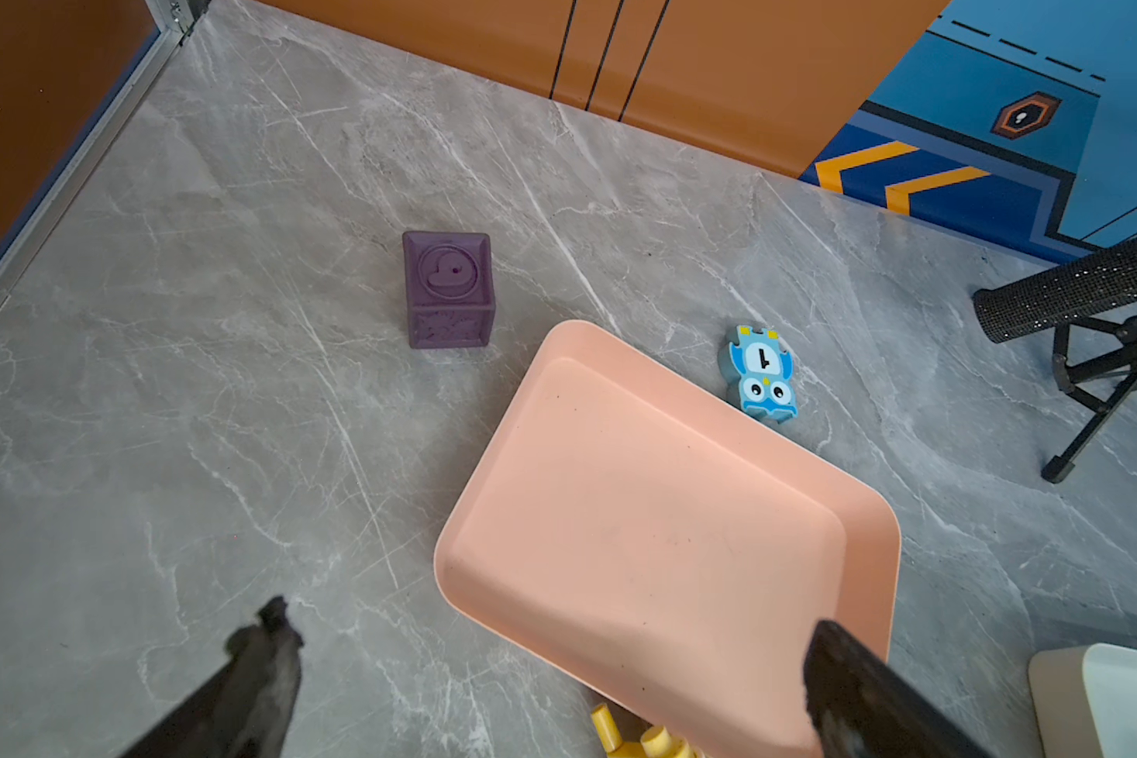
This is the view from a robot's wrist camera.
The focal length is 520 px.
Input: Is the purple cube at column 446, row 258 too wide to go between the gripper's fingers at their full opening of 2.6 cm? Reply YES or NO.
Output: YES.
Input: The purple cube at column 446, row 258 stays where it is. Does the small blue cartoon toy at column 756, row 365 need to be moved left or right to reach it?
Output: left
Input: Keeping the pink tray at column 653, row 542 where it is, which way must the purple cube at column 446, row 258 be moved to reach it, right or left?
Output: right
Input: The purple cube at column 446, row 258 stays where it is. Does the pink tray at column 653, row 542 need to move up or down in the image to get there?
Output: up
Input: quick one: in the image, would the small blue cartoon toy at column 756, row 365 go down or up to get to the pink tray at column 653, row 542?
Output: down
